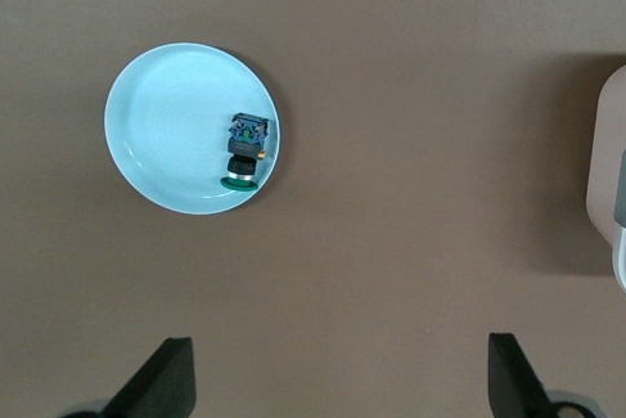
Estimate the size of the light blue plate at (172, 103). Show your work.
Actual span ≈ 18.5 cm
Opposite edges: (106, 129), (279, 129)
Apparent span = 279 - 106 = 173 px
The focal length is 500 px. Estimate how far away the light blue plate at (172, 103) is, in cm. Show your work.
Distance = focal length * actual span / apparent span = 500 * 18.5 / 173 = 53.5 cm
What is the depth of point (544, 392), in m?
0.115
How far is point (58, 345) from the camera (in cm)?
61.0
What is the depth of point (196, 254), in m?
0.580
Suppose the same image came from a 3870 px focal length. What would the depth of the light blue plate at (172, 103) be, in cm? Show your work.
Distance = focal length * actual span / apparent span = 3870 * 18.5 / 173 = 413.8 cm
